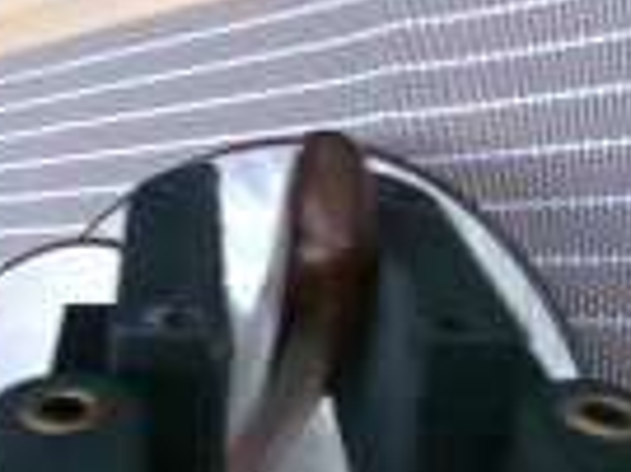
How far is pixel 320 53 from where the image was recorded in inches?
11.08

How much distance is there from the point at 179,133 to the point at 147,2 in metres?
0.061

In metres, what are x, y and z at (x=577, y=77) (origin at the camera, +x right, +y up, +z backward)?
(0.056, 0.035, -0.231)

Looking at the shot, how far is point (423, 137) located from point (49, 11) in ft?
0.622

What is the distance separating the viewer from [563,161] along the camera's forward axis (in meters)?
0.227

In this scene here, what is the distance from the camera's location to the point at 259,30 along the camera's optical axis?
0.300 meters

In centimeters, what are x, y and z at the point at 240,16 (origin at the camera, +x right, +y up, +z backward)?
(-2.3, 6.7, -30.7)

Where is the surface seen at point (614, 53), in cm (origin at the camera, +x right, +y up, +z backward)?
(6.4, 4.0, -22.8)

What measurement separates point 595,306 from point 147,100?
0.537 ft

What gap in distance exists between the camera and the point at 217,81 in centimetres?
30.4

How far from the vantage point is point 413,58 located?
260 mm

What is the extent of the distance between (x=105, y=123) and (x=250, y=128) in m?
0.066

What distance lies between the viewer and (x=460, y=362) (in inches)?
2.98

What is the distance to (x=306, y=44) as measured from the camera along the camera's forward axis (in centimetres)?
28.6

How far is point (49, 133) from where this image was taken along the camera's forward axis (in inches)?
13.71

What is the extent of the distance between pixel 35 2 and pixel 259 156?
213 mm

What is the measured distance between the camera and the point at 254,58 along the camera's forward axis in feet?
0.973
